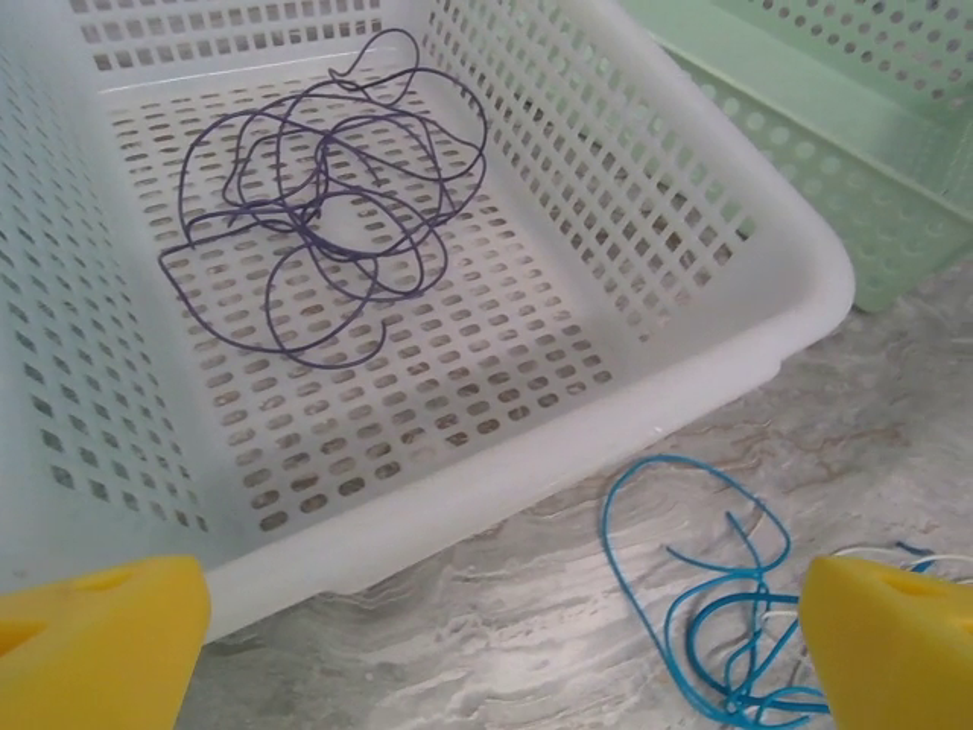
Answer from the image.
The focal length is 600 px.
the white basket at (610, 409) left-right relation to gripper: right
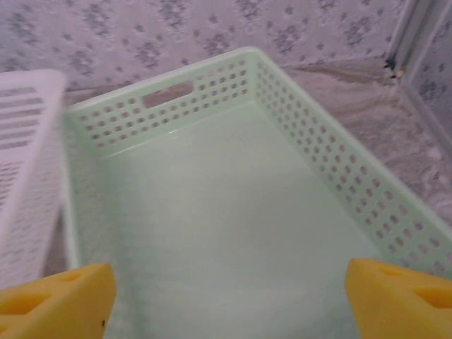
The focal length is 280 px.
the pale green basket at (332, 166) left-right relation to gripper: right
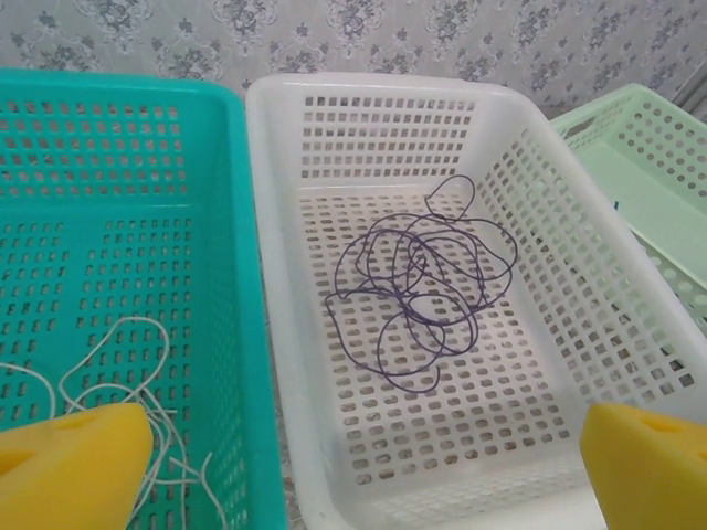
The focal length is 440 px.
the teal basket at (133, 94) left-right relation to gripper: left
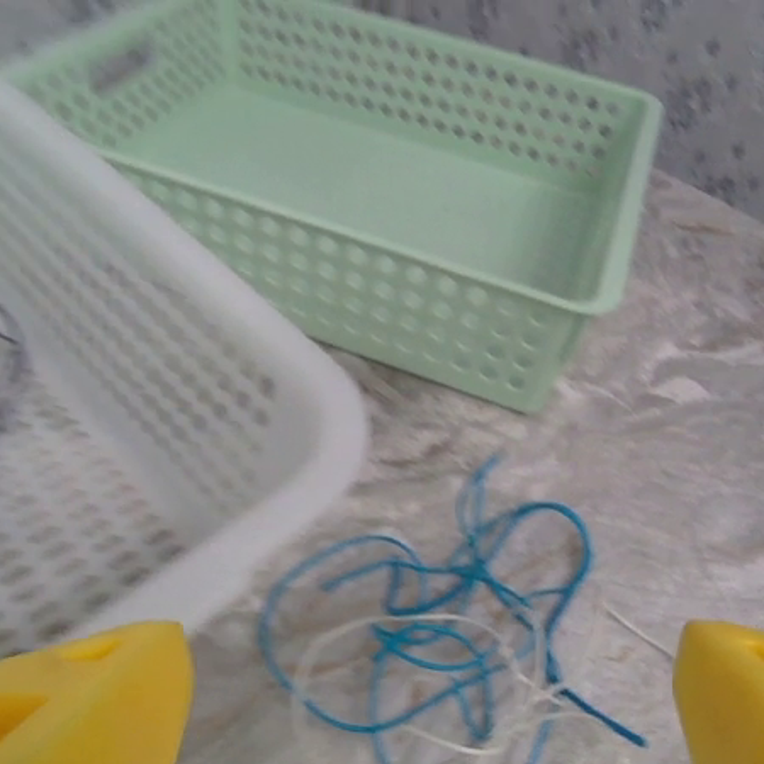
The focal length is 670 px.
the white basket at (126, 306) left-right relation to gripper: left
